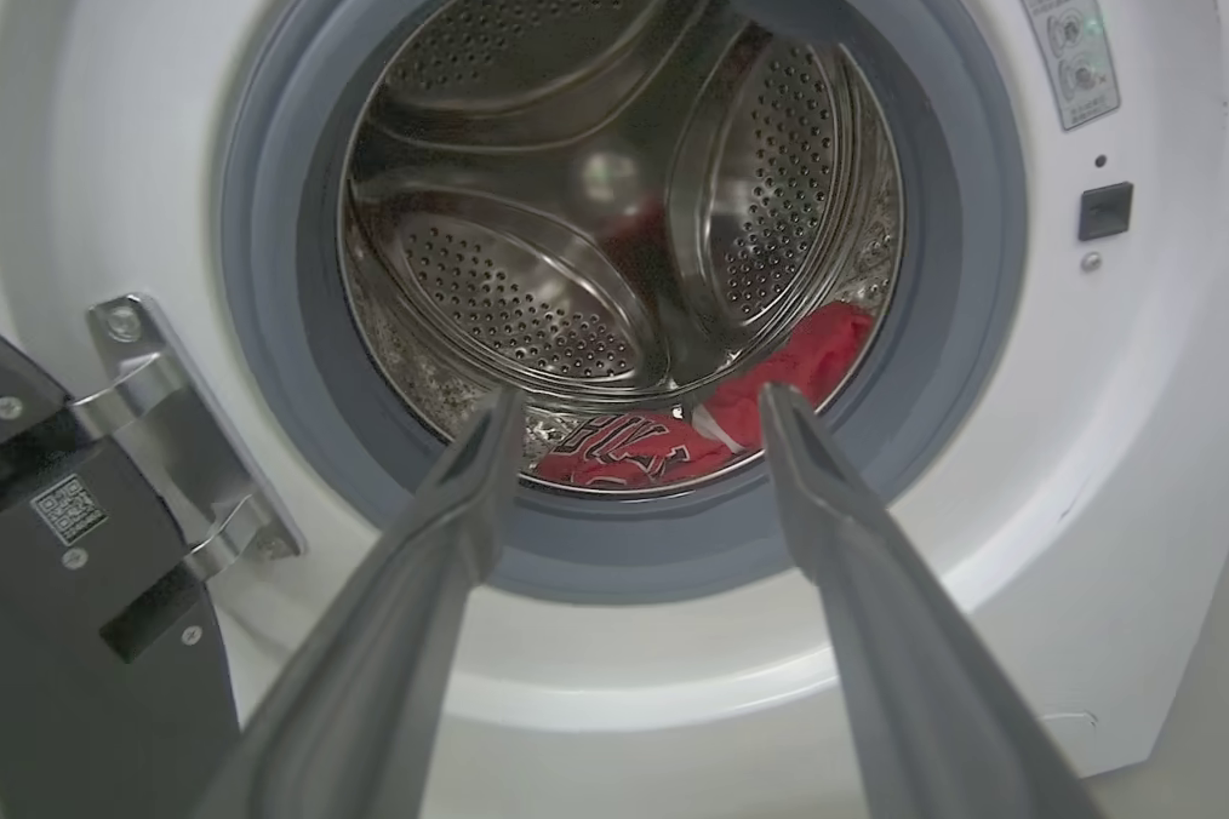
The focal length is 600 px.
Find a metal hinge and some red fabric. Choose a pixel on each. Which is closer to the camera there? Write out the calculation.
Metal hinge: pixel (148, 411), depth ≈ 23.9 cm
Red fabric: pixel (633, 451), depth ≈ 48.0 cm
Compare the depths: 23.9 < 48.0
Closer: metal hinge
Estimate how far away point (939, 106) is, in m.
0.23
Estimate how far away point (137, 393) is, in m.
0.24
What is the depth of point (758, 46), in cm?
56.4
